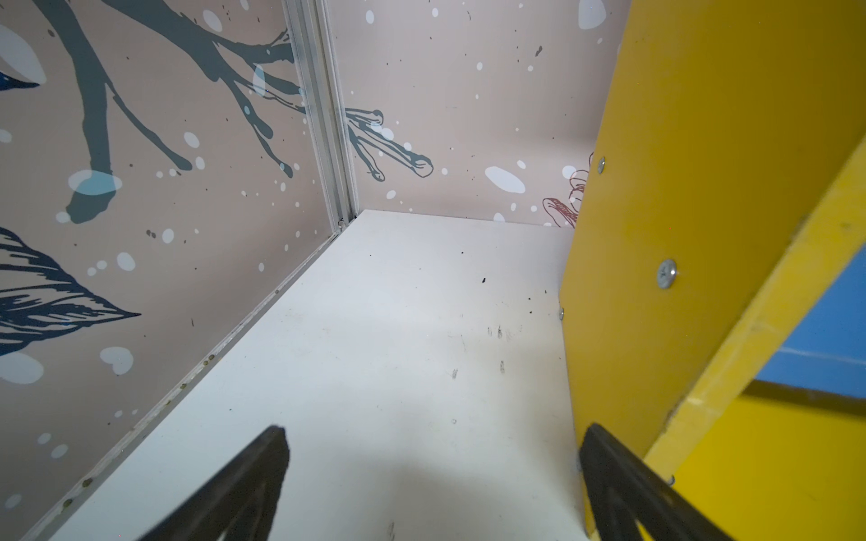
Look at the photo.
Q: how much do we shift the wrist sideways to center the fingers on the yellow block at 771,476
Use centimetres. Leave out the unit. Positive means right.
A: 19.5
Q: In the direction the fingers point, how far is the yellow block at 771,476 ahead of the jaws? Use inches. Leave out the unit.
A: 1.6
